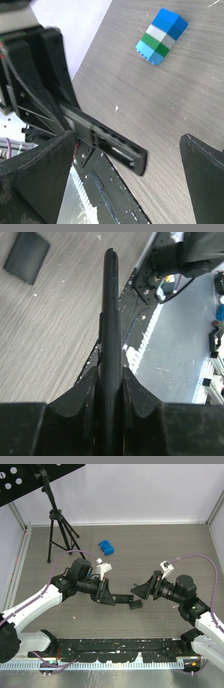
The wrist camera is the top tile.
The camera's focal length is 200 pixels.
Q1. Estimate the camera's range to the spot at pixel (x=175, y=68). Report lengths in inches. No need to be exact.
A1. 15 in

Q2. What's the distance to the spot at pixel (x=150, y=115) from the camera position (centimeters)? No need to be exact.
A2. 39 cm

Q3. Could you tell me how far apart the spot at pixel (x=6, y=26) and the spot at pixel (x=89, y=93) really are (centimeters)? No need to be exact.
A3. 42 cm

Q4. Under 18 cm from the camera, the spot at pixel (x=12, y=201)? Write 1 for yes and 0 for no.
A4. 1

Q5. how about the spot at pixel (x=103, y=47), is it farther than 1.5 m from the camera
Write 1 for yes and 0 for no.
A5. 0

